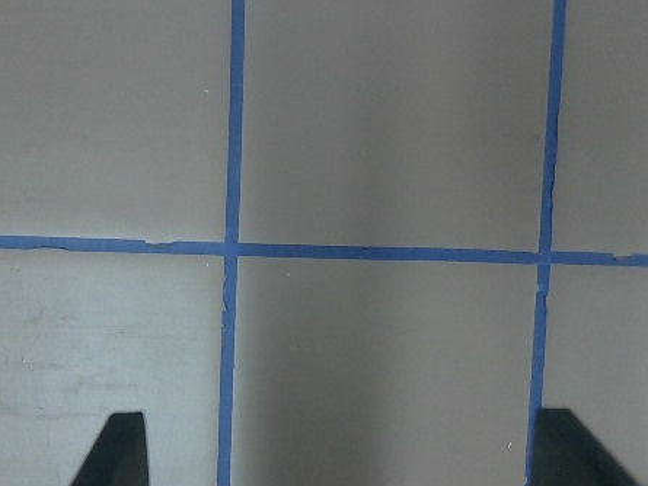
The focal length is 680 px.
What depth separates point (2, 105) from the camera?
481 mm

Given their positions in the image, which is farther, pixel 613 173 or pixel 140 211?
pixel 613 173

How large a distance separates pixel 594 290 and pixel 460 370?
0.396 ft

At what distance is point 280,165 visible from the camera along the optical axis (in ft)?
1.657

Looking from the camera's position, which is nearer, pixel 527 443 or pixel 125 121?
pixel 125 121

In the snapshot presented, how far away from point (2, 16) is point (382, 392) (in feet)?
1.281

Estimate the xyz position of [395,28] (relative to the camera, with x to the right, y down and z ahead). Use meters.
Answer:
(0.052, -0.158, 0.511)

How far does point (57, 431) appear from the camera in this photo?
493 mm

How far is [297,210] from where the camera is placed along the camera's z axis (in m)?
0.507

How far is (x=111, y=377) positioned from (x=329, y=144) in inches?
9.34

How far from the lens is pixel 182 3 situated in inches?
19.43

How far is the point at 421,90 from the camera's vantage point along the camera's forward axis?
1.688ft

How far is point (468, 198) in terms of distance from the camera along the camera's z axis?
521 mm

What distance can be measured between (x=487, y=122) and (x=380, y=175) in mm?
89

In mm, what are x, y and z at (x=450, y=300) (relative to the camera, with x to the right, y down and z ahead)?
(96, 44, 522)

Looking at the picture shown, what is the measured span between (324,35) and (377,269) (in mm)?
178

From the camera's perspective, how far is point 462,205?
1.708ft

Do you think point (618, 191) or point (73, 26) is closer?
point (73, 26)

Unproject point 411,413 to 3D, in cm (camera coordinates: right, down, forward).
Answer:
(6.7, 13.1, 52.1)

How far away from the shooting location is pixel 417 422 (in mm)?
522

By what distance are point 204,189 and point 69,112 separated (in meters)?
0.112
